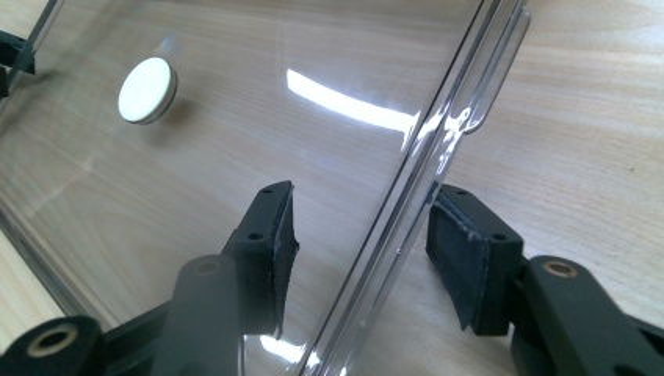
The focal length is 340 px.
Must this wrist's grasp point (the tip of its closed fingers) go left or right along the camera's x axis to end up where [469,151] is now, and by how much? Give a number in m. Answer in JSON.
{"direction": "right", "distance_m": 0.040}

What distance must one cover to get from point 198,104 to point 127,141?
0.048 m

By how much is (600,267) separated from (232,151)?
5.65 inches

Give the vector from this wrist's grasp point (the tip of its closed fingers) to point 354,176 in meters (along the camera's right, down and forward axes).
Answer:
(0.000, -0.011, 0.020)

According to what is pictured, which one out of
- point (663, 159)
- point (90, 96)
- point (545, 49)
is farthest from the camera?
point (90, 96)

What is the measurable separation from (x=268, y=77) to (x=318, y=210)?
0.271 feet

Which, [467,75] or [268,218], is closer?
[268,218]

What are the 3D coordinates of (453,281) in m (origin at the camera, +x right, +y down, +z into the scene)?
(0.029, 0.022, 0.081)

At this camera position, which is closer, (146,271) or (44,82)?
(146,271)

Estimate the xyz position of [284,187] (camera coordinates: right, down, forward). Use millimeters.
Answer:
(-13, 0, 97)

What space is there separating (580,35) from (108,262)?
21.8 centimetres

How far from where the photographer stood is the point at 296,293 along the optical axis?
0.391ft

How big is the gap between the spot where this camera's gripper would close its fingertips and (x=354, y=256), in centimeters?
1.8

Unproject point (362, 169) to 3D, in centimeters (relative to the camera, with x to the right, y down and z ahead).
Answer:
(1.2, -0.7, 13.2)

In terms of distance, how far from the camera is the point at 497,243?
2.57 inches

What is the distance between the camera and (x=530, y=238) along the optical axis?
0.103 m

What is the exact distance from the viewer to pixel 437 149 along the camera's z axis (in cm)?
12.5

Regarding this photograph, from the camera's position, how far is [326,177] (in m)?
0.136

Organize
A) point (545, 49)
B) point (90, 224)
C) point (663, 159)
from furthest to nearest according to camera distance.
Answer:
point (90, 224), point (545, 49), point (663, 159)

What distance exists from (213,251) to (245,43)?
0.123 meters

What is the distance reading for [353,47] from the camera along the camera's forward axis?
16.3 cm

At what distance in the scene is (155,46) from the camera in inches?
8.88

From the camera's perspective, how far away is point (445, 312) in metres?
0.101

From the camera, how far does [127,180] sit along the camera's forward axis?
17.6 centimetres

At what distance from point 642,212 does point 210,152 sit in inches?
6.45

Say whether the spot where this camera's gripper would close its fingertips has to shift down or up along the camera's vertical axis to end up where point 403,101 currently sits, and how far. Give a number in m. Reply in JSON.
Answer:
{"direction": "up", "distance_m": 0.042}
